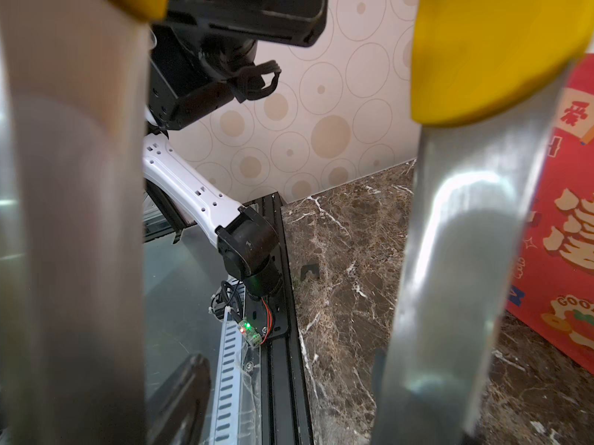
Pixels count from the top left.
**The spot at <349, 82> or the spot at <368, 362>, farther from camera? Tell me briefly.**
The spot at <349, 82>, I'd say.

**Which of these is closer to the viewer: the spot at <569, 389> or the spot at <401, 231>? Answer in a sentence.**
The nearer one is the spot at <569, 389>.

**Is the spot at <398, 129> set back farther from the camera than the spot at <272, 346>? True or false?**
True.

**Find the distance between the spot at <258, 140> and the spot at <401, 231>. Tell me briefly.**
Straight line: 38.9 centimetres.

